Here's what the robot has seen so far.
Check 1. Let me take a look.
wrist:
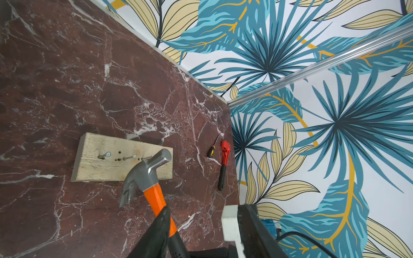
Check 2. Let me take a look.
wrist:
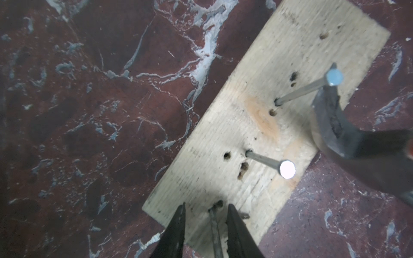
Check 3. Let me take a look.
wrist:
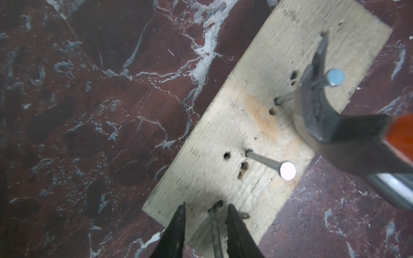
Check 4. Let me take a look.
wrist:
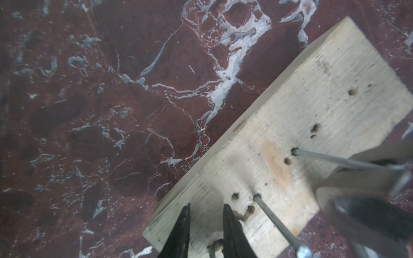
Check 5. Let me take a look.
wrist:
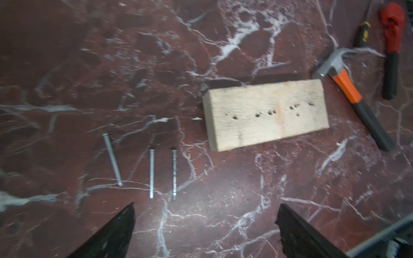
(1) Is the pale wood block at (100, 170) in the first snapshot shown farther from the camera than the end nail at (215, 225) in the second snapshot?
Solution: Yes.
